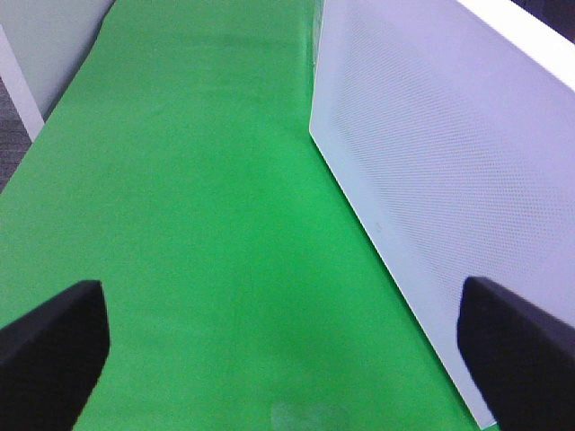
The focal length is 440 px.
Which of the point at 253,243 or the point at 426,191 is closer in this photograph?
the point at 426,191

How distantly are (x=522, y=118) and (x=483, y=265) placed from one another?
0.341ft

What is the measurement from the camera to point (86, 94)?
1.975 feet

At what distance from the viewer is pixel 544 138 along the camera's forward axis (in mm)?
227

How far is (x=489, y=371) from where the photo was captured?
0.107 meters

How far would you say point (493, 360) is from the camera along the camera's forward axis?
0.105m

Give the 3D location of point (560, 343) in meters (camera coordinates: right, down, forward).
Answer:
(0.052, 0.028, 0.084)

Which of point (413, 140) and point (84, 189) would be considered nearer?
point (413, 140)

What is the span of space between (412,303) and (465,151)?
6.55 inches

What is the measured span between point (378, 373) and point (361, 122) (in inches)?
8.64

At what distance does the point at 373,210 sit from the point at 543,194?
20.2 cm

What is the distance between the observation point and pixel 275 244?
0.449 metres

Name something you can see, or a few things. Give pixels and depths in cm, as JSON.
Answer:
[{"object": "green cloth", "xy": [181, 225], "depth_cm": 46.0}, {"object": "open microwave door", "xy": [431, 180], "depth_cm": 32.9}]

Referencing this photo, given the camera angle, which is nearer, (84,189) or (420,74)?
(420,74)

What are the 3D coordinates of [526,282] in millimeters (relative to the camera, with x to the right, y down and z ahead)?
(141, 51, 262)

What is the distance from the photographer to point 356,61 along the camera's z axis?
40.0 centimetres

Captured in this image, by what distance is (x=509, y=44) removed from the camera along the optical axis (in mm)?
234

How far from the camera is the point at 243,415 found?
342 mm
